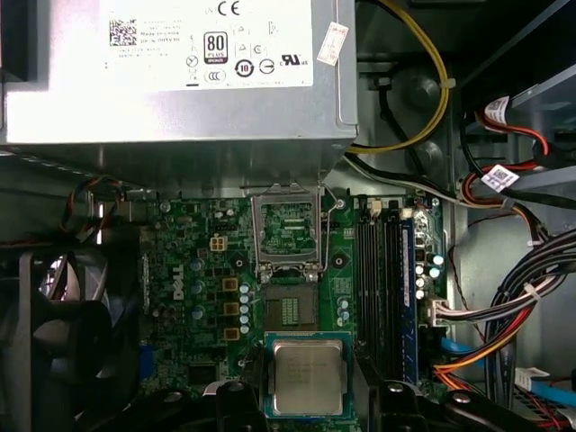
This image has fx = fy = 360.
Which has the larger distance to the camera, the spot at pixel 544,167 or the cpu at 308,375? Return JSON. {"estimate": "spot at pixel 544,167"}
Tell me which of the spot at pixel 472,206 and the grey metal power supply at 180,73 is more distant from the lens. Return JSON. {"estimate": "spot at pixel 472,206"}
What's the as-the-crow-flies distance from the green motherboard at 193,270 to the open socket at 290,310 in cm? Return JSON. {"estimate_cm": 7.7}
